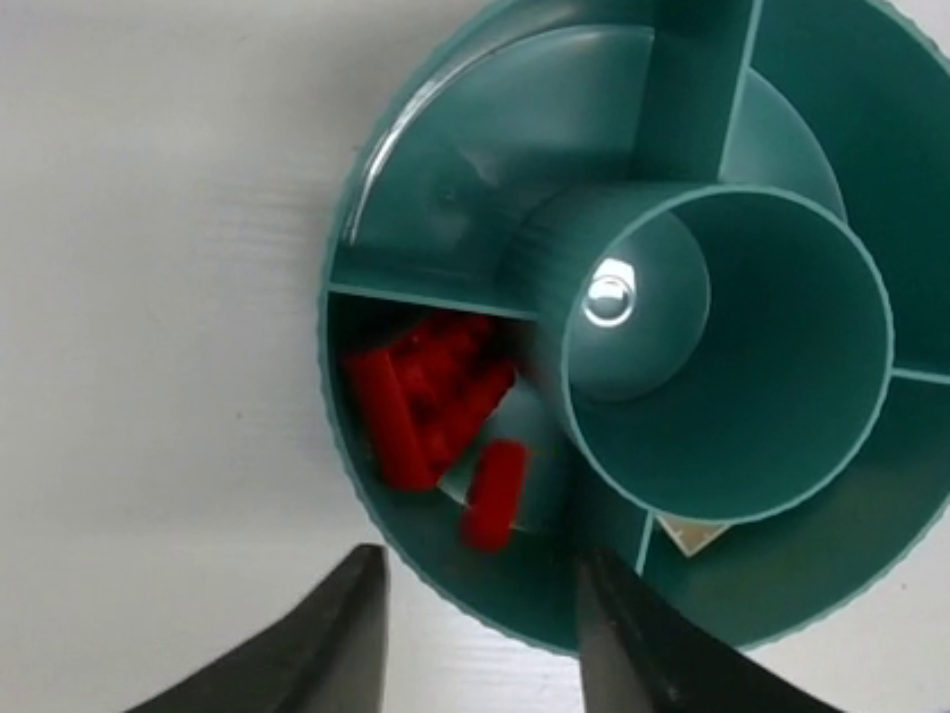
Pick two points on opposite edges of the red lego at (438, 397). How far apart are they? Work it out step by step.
True size ≈ 3.0 cm
Edge pixels: (412, 329), (461, 454)
Size in pixels = √((461 − 412)² + (454 − 329)²) = 134 px
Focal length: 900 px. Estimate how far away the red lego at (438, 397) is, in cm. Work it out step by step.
Distance = focal length × true size ÷ size in pixels = 900 × 3.0 ÷ 134 = 20.1 cm
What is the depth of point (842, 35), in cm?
18.6
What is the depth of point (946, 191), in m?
0.20
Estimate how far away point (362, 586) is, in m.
0.12
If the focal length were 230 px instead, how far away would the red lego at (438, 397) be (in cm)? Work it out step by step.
Distance = focal length × true size ÷ size in pixels = 230 × 3.0 ÷ 134 = 5.1 cm
